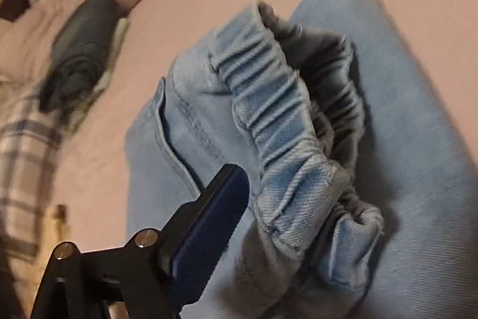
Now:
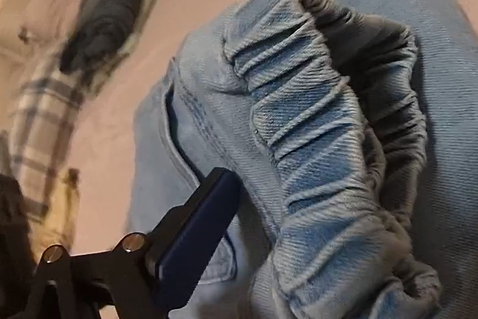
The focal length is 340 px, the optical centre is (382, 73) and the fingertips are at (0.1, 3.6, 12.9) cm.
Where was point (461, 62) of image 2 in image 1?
[388, 58]
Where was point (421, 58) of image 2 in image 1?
[356, 57]
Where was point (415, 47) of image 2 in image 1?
[351, 49]
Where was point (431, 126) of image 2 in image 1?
[367, 108]
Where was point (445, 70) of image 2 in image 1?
[376, 65]
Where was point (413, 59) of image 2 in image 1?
[350, 58]
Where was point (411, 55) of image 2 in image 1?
[348, 56]
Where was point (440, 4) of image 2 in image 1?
[370, 16]
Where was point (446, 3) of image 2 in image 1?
[376, 15]
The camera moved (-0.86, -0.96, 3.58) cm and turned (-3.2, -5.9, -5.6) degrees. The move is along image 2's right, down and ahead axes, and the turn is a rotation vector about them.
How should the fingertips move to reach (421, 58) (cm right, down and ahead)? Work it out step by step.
In image 1: (356, 57)
Lens distortion: small
Corrected for the turn = (356, 57) rotated by (3.2, 5.9, 5.6) degrees = (394, 37)
Parallax in x = 394 - 421 = -27 px
Pixels from centre = 394 - 382 = 12 px
Depth = (focal length * move right - pixels from centre * move ahead) / parallax = (340 * (-0.86) - 12 * 3.58) / (-27) = (-292.4 - 42.96) / (-27) = -335.36 / (-27) = 12.4 cm
Right of the camera = (x - centre x) * depth / focal length = (421 - 382) * 12.4 / 340 = 1.4 cm
Down from the camera = (y - centre y) * depth / focal length = (58 - 73) * 12.4 / 340 = -0.5 cm
From the fingertips = (right, down, depth) - fingertips = (1.4, -0.5, 12.4) - (0.1, 3.6, 12.9) = (1.3, -4.1, -0.5) cm
Between the fingers? no
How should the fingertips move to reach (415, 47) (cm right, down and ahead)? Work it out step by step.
In image 1: (351, 49)
Lens distortion: small
Corrected for the turn = (351, 49) rotated by (3.2, 5.9, 5.6) degrees = (389, 29)
Parallax in x = 389 - 415 = -26 px
Pixels from centre = 389 - 382 = 7 px
Depth = (focal length * move right - pixels from centre * move ahead) / parallax = (340 * (-0.86) - 7 * 3.58) / (-26) = (-292.4 - 25.06) / (-26) = -317.46 / (-26) = 12.2 cm
Right of the camera = (x - centre x) * depth / focal length = (415 - 382) * 12.2 / 340 = 1.2 cm
Down from the camera = (y - centre y) * depth / focal length = (47 - 73) * 12.2 / 340 = -0.9 cm
From the fingertips = (right, down, depth) - fingertips = (1.2, -0.9, 12.2) - (0.1, 3.6, 12.9) = (1.1, -4.5, -0.7) cm
Between the fingers? no
